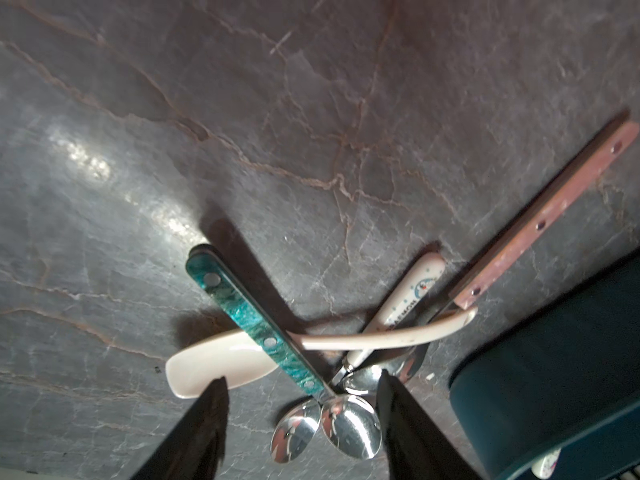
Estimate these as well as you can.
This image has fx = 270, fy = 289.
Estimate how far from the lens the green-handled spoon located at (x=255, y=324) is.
12.1 centimeters
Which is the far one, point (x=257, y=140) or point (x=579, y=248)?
Point (x=579, y=248)
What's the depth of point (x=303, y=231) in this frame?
12.5 centimeters
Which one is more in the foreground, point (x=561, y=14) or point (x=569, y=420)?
Point (x=561, y=14)
